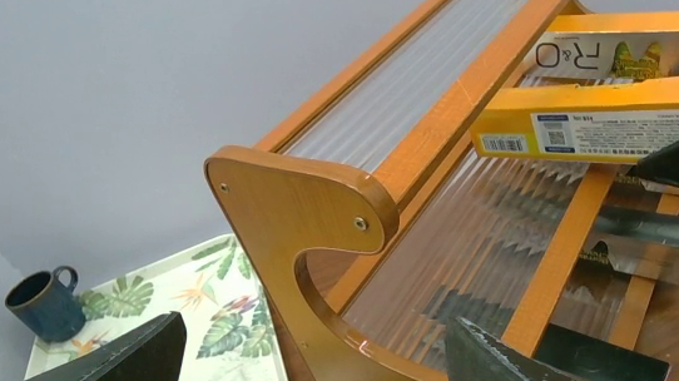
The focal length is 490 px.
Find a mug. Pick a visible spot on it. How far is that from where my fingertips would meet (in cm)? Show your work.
Where the fingertips would meet: pixel (312, 329), depth ≈ 14.8 cm
Mug: pixel (44, 303), depth ≈ 59.5 cm
Forward = object depth - fingertip depth = 59.5 - 14.8 = 44.7 cm
Right of the fingertips ≈ -35.5 cm
Down from the fingertips ≈ 4.4 cm
Total distance = √(forward² + right² + down²) = √(44.7² + (-35.5)² + 4.4²) = 57.3 cm
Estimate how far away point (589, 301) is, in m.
0.475
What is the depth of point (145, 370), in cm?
11.6
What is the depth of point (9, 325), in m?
0.627
